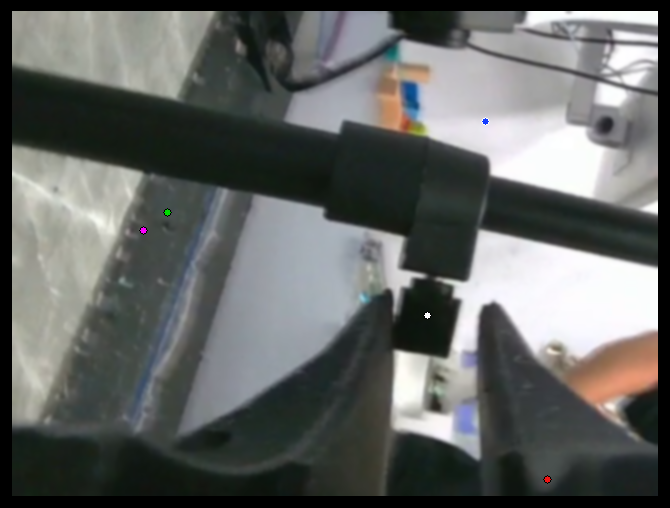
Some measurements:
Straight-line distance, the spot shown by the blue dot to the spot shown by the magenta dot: 31.4 in.
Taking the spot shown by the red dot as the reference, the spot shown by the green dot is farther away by 12.9 in.
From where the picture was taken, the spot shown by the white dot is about 5.4 in away.
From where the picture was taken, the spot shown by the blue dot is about 41.3 in away.
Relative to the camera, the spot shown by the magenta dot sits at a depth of 13.5 in.
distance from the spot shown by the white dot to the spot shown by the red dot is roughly 4.0 in
